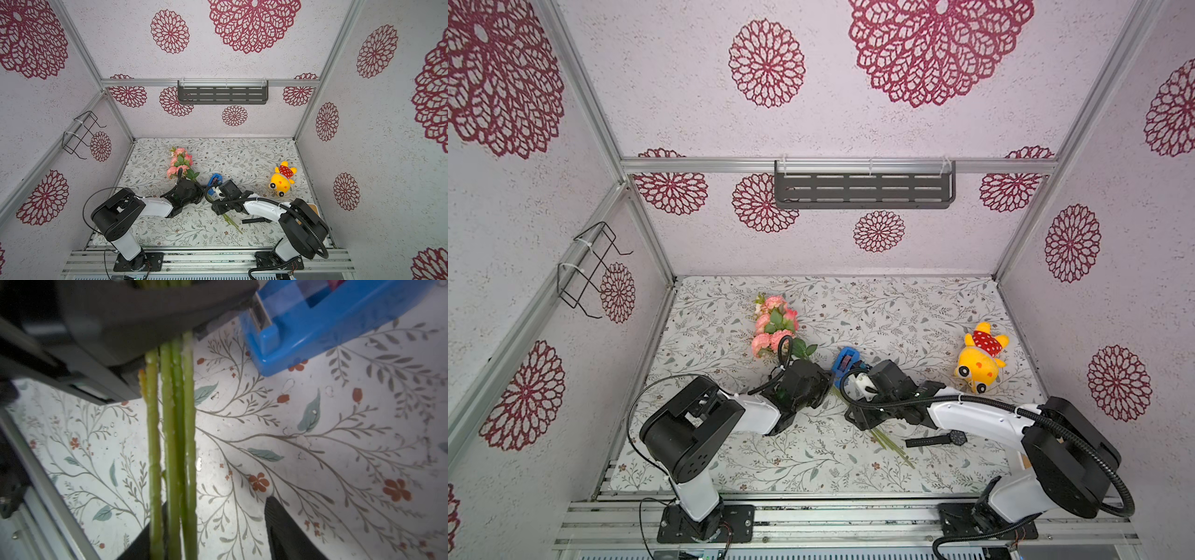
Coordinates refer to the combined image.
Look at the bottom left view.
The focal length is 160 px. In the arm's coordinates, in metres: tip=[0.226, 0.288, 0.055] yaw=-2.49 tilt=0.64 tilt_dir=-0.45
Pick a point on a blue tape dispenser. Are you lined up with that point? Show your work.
Blue tape dispenser: pixel (327, 323)
Spot straight below the gripper: (223, 506)
Gap right in the picture ≈ 0.061 m
Gap up in the picture ≈ 0.100 m
Picture right, in the arm's axes = (cos(yaw), sin(yaw)) = (cos(-2.49), sin(-2.49)) = (-0.795, -0.606)
Picture up, in the arm's axes = (-sin(yaw), cos(yaw)) = (0.606, -0.795)
Move = gap right × picture right + gap up × picture up = 0.061 × (-0.795, -0.606) + 0.100 × (0.606, -0.795) = (0.012, -0.116) m
Goal = tip + move = (0.226, 0.288) + (0.012, -0.116) = (0.238, 0.172) m
Distance to move = √(0.012² + (-0.116)²) = 0.117 m
Lined up (within 0.02 m)? 0.117 ≥ 0.02, so no
